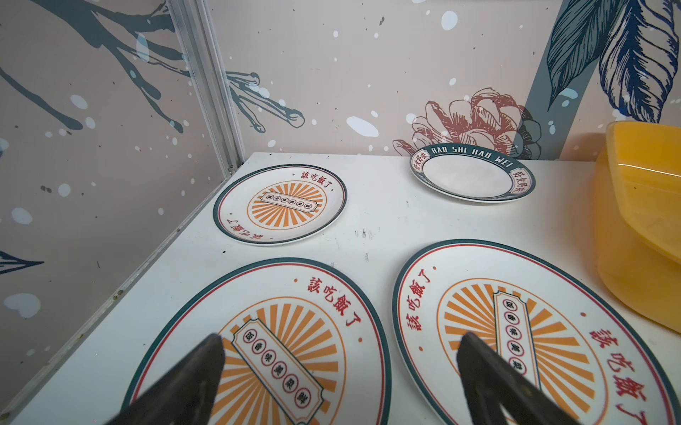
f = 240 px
> Check whether the end effector's approach axis comes within 50 millimetres of the sunburst plate near 265,349.
[A] No
[B] Yes
[A] No
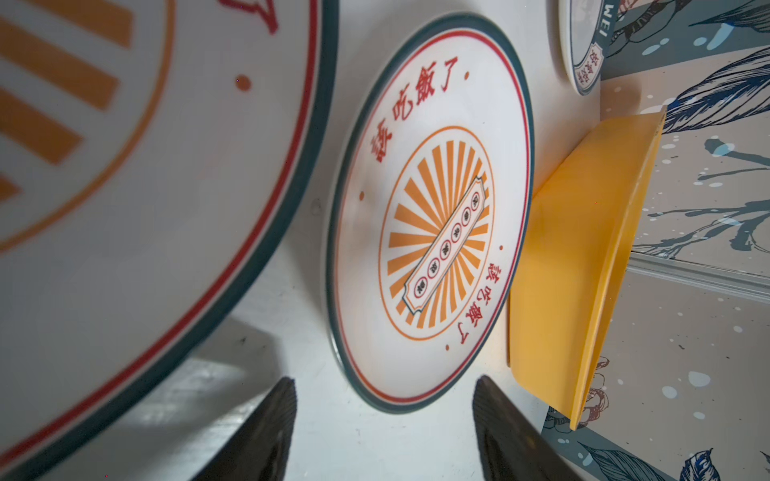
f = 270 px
> Check whether the end effector's approach axis comes within 20 millimetres of the sunburst plate near 433,233.
[A] Yes
[B] No
[B] No
